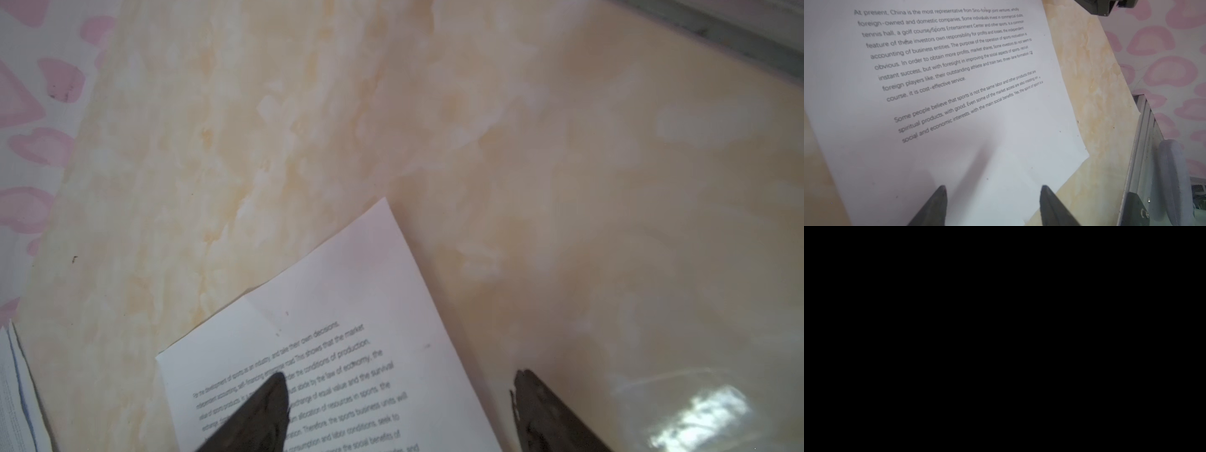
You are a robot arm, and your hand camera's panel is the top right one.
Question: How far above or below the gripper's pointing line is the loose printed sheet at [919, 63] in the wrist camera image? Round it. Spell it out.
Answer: up by six centimetres

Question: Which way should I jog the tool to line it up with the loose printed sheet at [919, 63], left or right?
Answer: left

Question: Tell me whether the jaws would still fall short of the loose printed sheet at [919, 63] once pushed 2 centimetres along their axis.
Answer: yes

